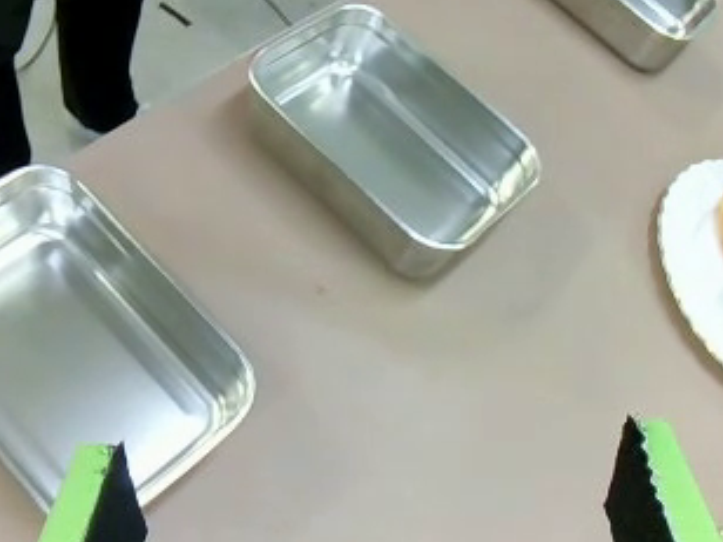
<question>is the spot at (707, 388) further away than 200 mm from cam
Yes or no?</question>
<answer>Yes.</answer>
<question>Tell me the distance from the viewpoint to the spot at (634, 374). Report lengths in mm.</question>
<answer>I'd estimate 564 mm.</answer>
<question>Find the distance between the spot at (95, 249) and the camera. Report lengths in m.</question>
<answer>Its depth is about 0.465 m.</answer>
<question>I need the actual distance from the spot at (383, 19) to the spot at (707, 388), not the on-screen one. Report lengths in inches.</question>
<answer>Best guess: 13.7 in.</answer>
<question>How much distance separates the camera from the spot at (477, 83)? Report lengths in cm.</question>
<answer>It's about 65.7 cm away.</answer>
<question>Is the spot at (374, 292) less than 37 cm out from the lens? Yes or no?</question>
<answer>No.</answer>
